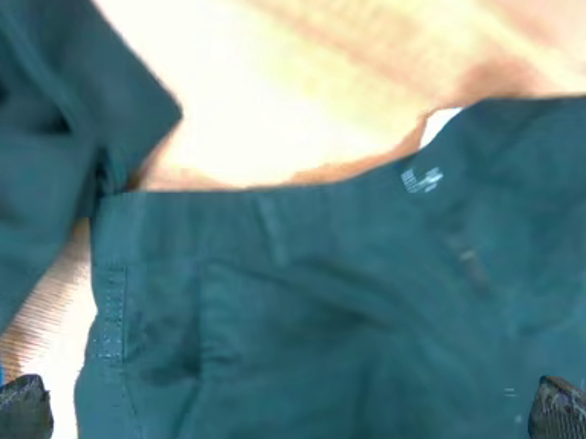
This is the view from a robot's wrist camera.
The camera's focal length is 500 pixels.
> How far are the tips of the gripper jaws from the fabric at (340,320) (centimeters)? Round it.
25cm
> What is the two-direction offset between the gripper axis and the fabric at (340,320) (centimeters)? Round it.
right: 3cm, then down: 14cm
